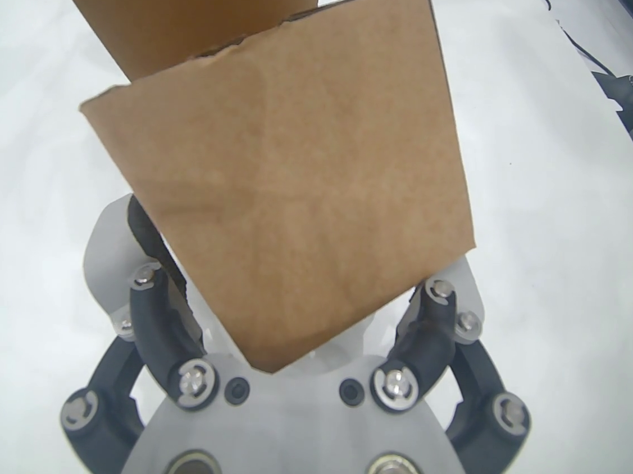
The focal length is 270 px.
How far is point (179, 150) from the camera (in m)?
0.06
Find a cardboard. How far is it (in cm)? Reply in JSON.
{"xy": [296, 166], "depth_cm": 6.9}
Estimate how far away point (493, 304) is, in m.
0.14
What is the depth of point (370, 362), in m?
0.06
